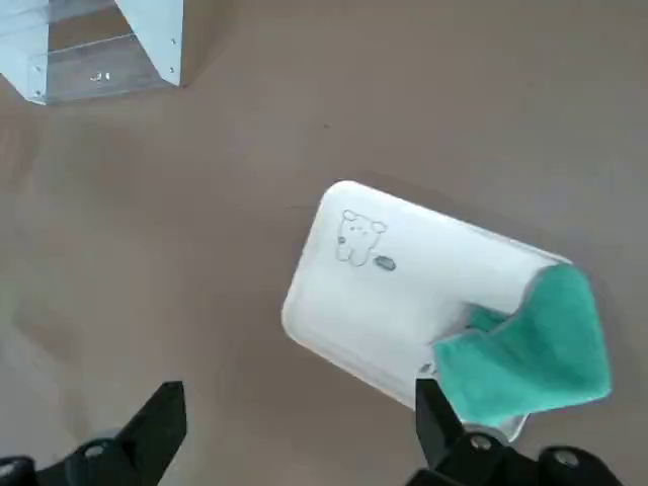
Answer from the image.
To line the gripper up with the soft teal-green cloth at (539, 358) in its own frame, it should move 22 centimeters to the right and 8 centimeters down.
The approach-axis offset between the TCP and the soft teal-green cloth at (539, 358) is 22 centimeters.
